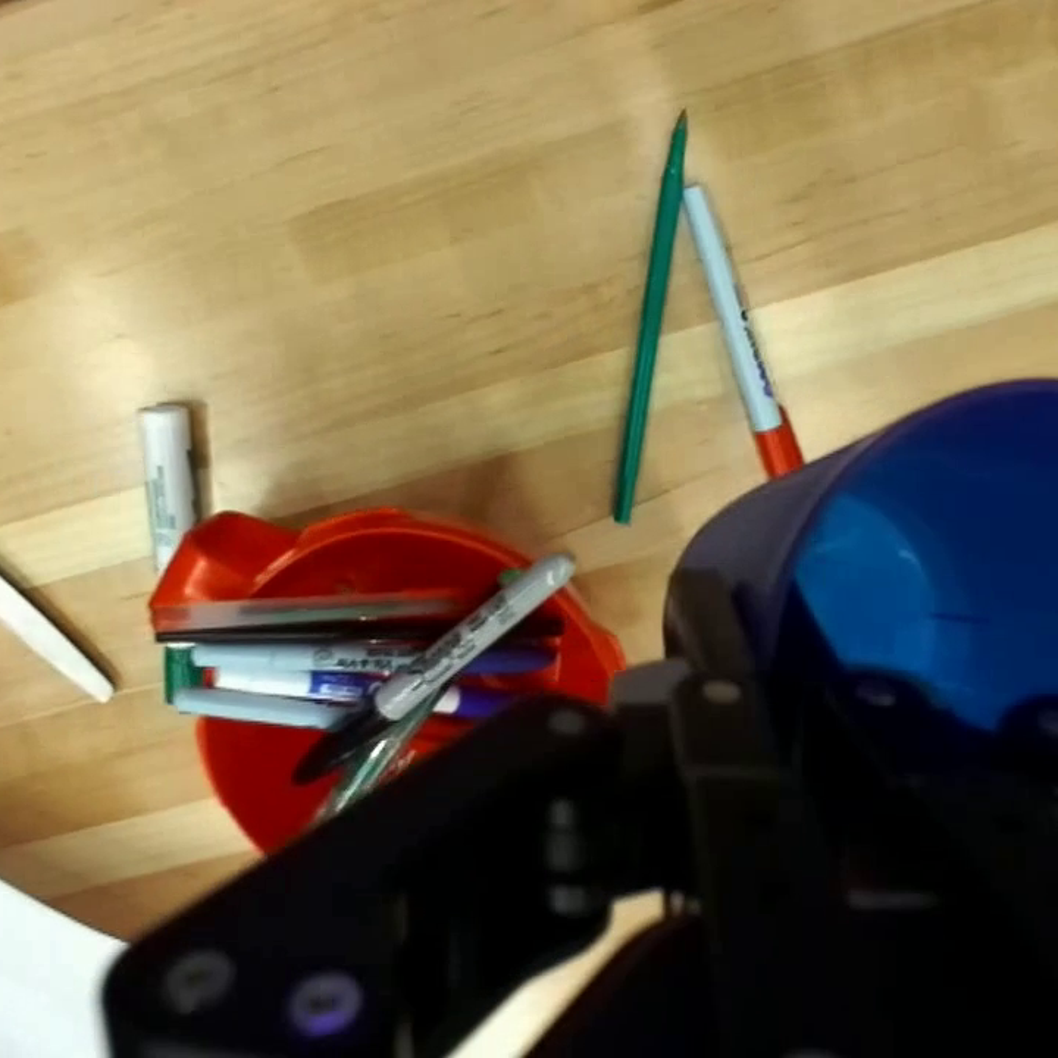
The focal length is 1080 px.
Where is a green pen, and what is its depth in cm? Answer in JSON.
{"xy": [678, 144], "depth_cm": 37.5}
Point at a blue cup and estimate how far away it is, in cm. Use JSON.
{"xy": [1036, 545], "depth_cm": 20.4}
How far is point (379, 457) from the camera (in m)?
0.411
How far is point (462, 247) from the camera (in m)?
0.391
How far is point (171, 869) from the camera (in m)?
0.457
